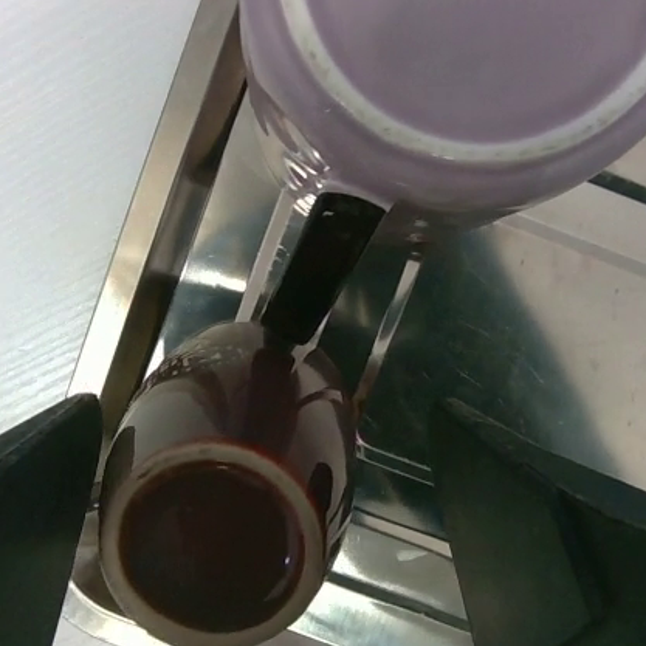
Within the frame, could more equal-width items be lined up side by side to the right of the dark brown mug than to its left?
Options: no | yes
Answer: yes
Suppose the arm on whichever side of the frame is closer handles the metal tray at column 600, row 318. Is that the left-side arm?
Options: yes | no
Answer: no
